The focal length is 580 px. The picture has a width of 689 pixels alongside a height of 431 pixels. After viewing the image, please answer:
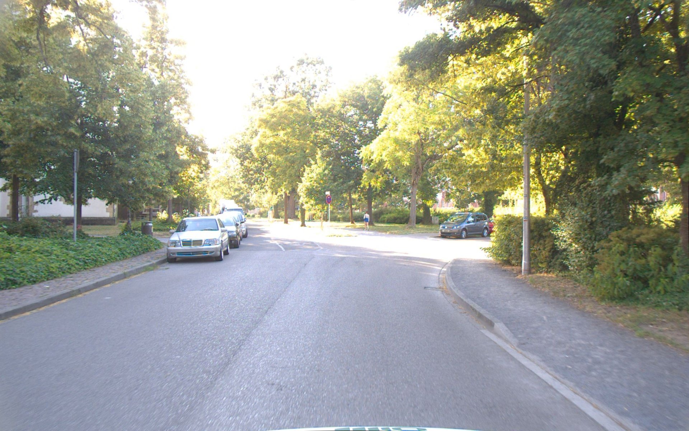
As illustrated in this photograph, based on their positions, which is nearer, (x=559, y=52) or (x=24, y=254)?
(x=559, y=52)

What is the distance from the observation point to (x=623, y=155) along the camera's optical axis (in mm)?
9086

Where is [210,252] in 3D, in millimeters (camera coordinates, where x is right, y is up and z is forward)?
(-4462, -1233, 18558)

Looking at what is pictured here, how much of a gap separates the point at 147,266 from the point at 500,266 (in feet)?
32.9

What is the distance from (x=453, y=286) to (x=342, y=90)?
49.4 m

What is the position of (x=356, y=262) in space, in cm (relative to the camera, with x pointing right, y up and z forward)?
(20, -153, 1837)

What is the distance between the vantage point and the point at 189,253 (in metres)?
18.4

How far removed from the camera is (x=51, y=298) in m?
10.3

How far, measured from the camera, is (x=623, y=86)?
26.1 feet

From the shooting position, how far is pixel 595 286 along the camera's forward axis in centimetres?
918

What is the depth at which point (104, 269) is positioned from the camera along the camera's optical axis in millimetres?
15423

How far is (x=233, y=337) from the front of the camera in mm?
7104

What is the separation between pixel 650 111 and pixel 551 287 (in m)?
4.07

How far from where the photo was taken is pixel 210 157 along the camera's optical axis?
4136 centimetres

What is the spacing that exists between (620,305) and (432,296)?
3722 mm

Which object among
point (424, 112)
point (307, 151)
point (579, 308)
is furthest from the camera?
point (307, 151)

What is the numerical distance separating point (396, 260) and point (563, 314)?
11.3 metres

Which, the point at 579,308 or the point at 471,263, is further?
the point at 471,263

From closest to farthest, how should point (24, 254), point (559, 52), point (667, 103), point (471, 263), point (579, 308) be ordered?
point (559, 52) → point (667, 103) → point (579, 308) → point (24, 254) → point (471, 263)

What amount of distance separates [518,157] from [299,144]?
1776 inches

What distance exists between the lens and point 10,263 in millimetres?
12144

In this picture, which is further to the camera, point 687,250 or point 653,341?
point 687,250

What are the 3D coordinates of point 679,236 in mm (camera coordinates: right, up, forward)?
(5177, -366, 9108)
